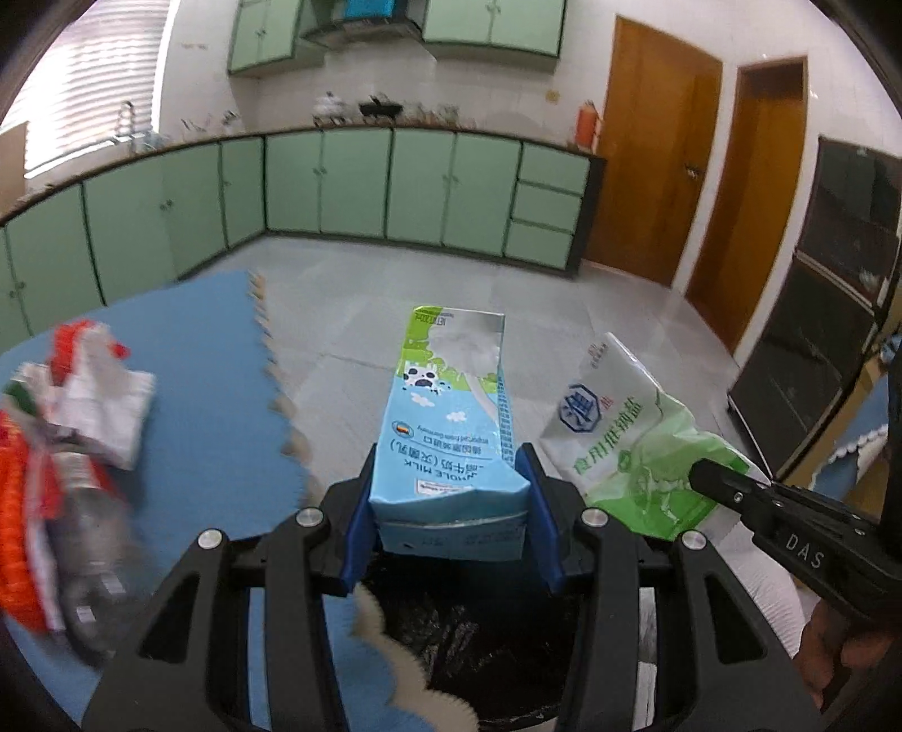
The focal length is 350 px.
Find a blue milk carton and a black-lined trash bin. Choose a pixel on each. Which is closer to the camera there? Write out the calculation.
Blue milk carton: at (451, 445), depth ≈ 11.3 cm
Black-lined trash bin: at (480, 637), depth ≈ 42.8 cm
Comparison: 11.3 < 42.8
Closer: blue milk carton
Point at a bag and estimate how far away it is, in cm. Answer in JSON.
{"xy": [637, 451], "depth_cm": 18.4}
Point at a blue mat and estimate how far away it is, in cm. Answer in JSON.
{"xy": [198, 394], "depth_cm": 19.6}
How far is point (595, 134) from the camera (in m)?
1.62
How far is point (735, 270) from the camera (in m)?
1.70
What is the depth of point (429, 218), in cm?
188.2
